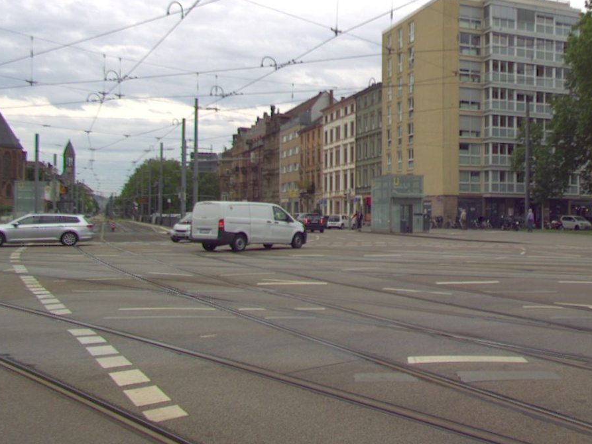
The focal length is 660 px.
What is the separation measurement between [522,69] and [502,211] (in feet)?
46.9

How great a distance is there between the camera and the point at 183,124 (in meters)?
56.6

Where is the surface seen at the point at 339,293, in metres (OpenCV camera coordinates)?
(0.83, 1.27, 12.12)

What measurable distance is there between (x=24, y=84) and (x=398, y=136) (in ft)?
182

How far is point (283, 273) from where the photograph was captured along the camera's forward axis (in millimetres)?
16890

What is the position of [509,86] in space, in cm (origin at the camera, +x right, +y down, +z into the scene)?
(2155, -1331, 6408)

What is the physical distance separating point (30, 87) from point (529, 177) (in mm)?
44747

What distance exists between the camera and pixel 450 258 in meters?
22.5

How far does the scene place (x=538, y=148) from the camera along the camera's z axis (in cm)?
5630

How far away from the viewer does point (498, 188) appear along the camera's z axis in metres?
63.7

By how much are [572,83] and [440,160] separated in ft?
46.6

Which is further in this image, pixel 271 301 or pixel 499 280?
pixel 499 280

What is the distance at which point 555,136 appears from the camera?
5486cm

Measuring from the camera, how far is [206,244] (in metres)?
24.8

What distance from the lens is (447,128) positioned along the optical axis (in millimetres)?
63576

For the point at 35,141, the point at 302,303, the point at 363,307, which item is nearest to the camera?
the point at 363,307

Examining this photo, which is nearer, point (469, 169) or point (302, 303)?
point (302, 303)

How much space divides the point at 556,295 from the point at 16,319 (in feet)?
28.0

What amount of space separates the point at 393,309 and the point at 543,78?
62078 millimetres

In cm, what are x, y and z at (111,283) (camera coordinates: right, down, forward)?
(-379, 124, 1465)

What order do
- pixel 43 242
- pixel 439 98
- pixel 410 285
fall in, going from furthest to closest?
pixel 439 98
pixel 43 242
pixel 410 285

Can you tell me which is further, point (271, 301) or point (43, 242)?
point (43, 242)

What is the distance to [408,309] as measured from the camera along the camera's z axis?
390 inches
